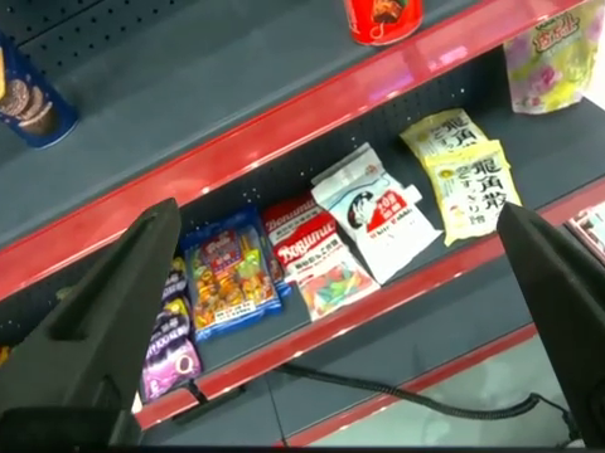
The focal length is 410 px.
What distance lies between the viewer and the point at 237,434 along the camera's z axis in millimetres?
1030

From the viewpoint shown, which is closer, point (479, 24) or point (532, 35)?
point (479, 24)

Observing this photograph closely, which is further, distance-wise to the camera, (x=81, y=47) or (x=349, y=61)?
(x=81, y=47)

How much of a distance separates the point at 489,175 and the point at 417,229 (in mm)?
159

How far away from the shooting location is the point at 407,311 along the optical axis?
3.465ft

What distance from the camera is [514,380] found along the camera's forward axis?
3.272 ft

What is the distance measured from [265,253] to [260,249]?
0.01 metres

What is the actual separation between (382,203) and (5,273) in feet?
1.79

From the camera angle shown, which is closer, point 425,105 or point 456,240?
point 456,240

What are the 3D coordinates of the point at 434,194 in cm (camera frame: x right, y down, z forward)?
(23.9, -5.7, 74.8)

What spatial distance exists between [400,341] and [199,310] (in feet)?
1.73

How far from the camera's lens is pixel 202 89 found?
1.378 feet

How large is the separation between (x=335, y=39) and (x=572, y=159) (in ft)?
1.81

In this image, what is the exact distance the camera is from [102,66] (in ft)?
1.80

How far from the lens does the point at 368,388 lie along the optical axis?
98.6 centimetres

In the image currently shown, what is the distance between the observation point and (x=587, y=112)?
75.4cm

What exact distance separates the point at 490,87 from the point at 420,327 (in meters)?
0.57

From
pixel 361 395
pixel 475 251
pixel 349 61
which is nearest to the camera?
pixel 349 61

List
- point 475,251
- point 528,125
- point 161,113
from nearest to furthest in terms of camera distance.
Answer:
point 161,113
point 475,251
point 528,125

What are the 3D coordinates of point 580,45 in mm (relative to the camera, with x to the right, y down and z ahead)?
(481, -313, 712)

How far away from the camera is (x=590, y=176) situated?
686 millimetres

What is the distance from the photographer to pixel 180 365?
721mm

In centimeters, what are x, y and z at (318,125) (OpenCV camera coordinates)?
(1.4, -9.1, 37.8)
